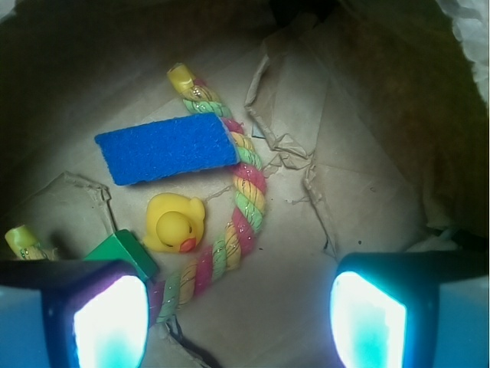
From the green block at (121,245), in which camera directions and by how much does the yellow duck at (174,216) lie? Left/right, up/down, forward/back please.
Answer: Right 0.028 m; up 0.015 m; back 0.001 m.
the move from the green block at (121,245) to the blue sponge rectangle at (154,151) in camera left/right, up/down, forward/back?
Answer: Right 0.018 m; up 0.047 m; back 0.003 m.
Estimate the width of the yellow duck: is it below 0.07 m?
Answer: Yep.
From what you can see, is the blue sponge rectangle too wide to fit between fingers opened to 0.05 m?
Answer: Nope.
